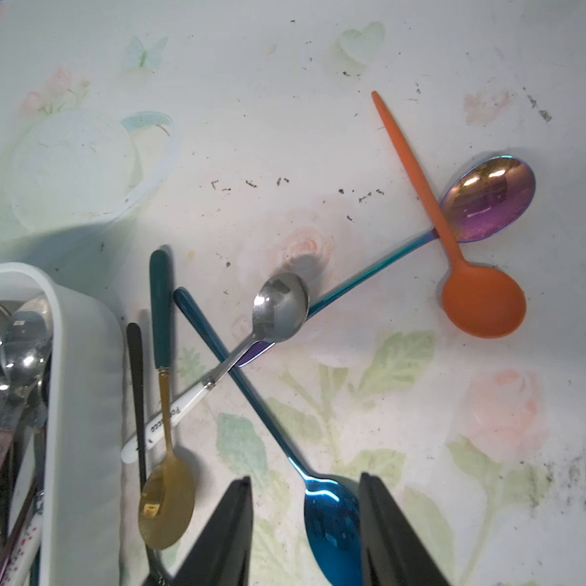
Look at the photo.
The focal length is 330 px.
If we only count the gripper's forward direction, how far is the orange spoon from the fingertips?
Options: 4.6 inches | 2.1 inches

4.6 inches

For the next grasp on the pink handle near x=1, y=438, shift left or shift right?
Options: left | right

left

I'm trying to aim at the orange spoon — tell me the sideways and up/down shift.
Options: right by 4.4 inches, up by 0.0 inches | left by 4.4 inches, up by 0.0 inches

right by 4.4 inches, up by 0.0 inches

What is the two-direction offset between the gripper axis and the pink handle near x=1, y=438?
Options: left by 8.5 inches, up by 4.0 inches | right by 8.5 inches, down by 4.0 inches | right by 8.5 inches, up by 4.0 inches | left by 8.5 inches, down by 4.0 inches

left by 8.5 inches, down by 4.0 inches

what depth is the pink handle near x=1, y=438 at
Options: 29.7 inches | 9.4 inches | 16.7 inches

9.4 inches

